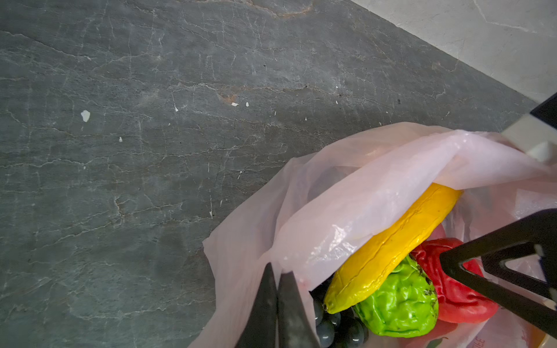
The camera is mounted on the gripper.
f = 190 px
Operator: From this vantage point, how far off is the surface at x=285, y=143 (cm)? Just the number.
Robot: 22.2
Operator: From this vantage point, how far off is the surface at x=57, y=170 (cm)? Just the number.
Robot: 15.2
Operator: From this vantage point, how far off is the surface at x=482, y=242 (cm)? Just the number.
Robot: 14.1
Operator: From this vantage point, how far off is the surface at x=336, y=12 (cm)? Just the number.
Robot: 32.4
